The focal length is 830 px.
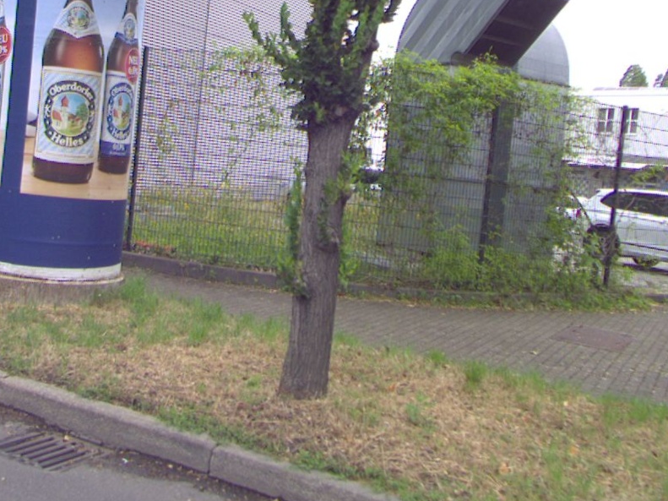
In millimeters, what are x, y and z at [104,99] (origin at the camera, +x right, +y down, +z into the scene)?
(-1972, -1243, 6927)

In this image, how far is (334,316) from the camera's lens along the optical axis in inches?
198

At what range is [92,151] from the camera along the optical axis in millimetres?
6902

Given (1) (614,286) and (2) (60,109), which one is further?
(1) (614,286)

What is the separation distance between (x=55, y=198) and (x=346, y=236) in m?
2.89

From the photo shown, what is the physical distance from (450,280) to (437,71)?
2.49 m

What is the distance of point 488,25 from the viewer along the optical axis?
35.9 feet

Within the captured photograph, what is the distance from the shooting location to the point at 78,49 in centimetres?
668

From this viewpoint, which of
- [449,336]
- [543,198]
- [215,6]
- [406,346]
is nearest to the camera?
[406,346]

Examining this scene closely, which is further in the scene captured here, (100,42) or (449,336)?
(449,336)

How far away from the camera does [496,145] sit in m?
10.7

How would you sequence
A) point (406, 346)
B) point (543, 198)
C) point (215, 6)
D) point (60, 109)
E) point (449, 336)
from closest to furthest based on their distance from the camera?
point (60, 109) → point (406, 346) → point (449, 336) → point (543, 198) → point (215, 6)

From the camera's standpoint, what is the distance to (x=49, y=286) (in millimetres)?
6821

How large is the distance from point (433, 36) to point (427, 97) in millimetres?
2207

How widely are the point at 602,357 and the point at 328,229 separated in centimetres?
472

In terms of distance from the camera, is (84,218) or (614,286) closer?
(84,218)

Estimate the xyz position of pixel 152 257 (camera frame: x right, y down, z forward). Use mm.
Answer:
(-2293, 88, 10362)

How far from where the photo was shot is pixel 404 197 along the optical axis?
10194 millimetres

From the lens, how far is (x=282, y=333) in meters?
7.12

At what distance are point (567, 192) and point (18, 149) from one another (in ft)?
23.7

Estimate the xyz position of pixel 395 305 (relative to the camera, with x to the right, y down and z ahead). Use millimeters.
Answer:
(695, 598, 9904)

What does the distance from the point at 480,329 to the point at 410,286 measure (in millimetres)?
1445

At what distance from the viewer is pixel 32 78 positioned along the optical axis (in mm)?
6678
